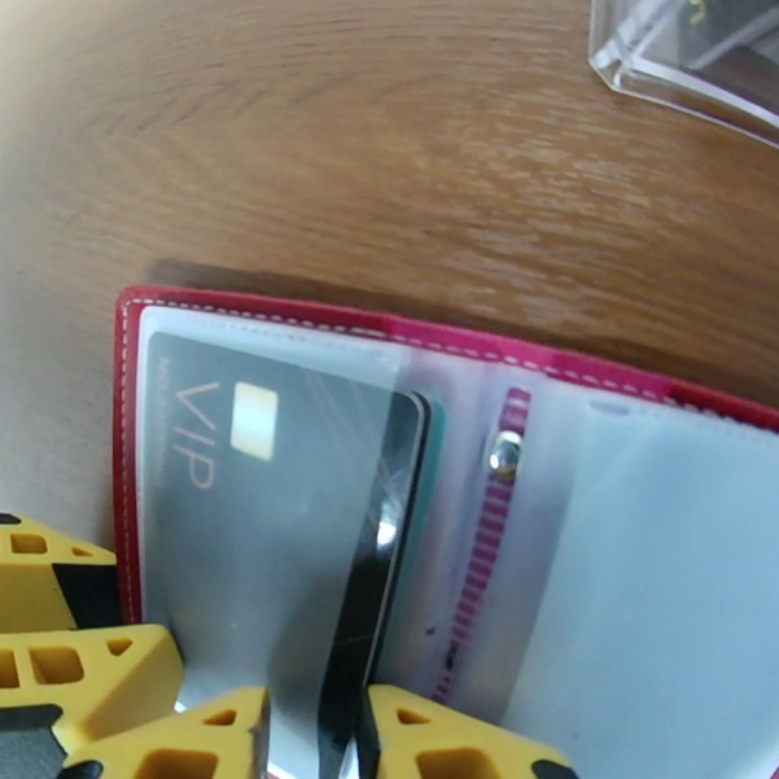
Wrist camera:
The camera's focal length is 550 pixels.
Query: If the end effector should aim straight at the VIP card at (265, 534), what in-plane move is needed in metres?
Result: left 0.014 m; up 0.024 m
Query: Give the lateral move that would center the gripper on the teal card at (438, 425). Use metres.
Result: right 0.013 m
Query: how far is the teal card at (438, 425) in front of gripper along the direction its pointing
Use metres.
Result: ~0.012 m
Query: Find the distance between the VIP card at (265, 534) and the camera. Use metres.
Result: ~0.092 m
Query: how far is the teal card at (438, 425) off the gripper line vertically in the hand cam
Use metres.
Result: up 0.048 m
